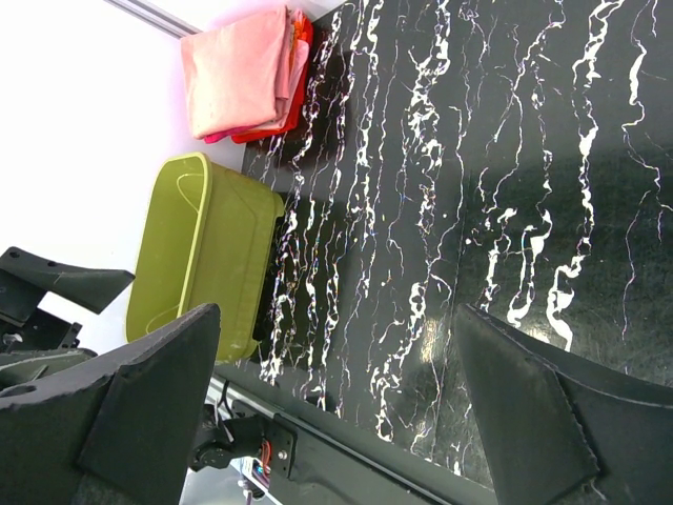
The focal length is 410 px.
Prompt: Tell me how far into the scene point (252, 199) sits, measured from the camera. Report lengths in inches. Round it.
Response: The range from the camera to point (252, 199) is 29 inches.

Prompt: Give me the direct distance from point (67, 210) to point (299, 341). Report lengths in inches. Round it.
Response: As the crow flies, point (67, 210) to point (299, 341) is 20 inches.

Prompt: How far away does point (299, 341) sit from the point where this was shot, in inches? Round it.
Response: In camera coordinates, point (299, 341) has a depth of 27 inches.

